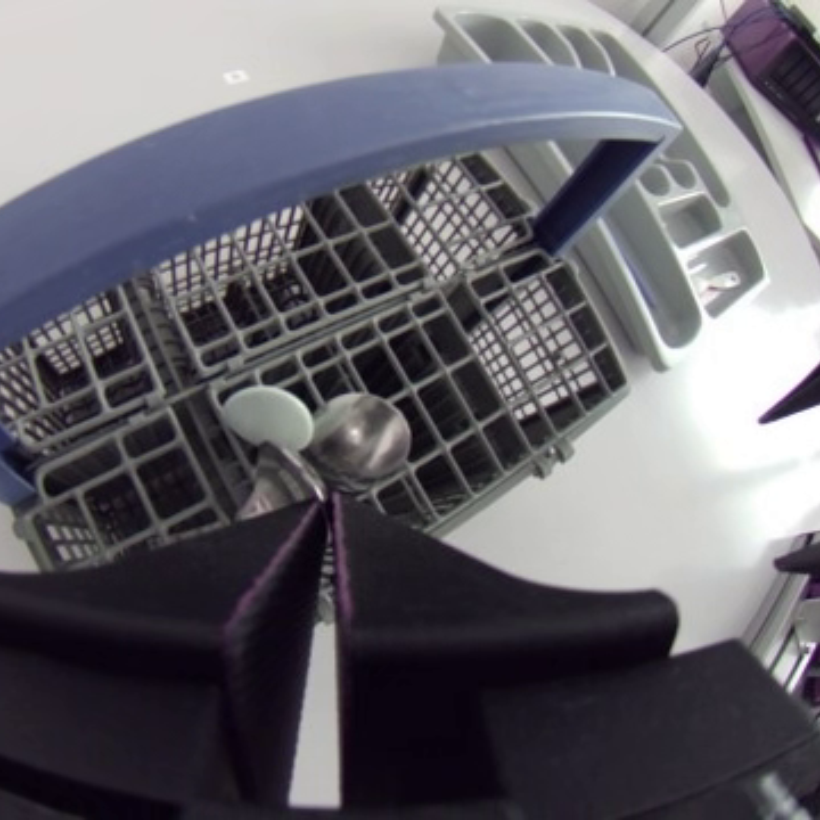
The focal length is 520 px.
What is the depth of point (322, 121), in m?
0.066
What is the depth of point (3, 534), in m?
0.214
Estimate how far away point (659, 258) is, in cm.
37.1
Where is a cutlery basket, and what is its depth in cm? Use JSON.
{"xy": [256, 160], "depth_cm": 6.2}
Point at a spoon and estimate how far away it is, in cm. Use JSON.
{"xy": [358, 433], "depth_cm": 13.6}
